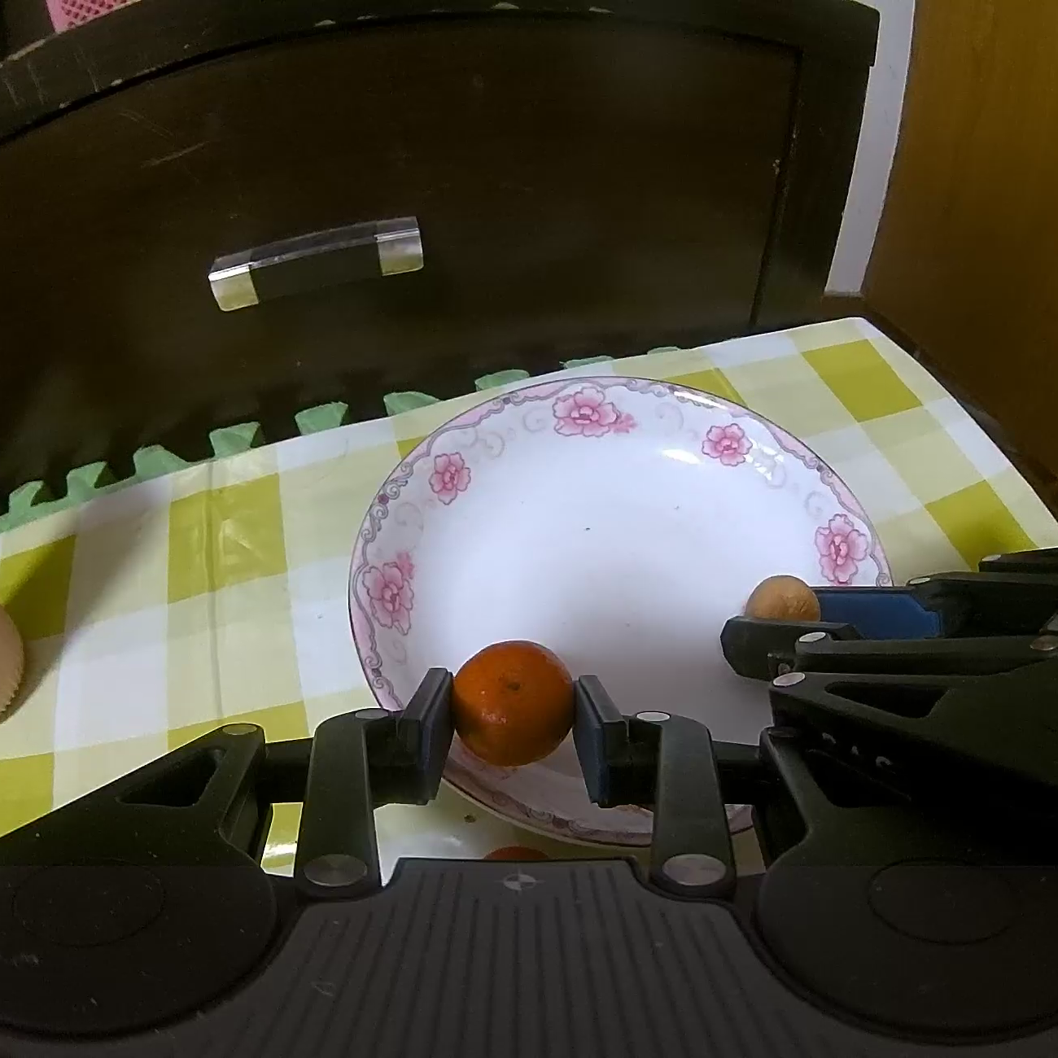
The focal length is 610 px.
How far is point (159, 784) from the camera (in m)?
0.075
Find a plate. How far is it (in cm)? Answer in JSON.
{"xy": [594, 519], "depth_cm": 23.8}
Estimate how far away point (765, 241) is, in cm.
27.7
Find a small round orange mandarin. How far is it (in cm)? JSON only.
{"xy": [513, 696], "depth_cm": 14.1}
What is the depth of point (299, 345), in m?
0.266
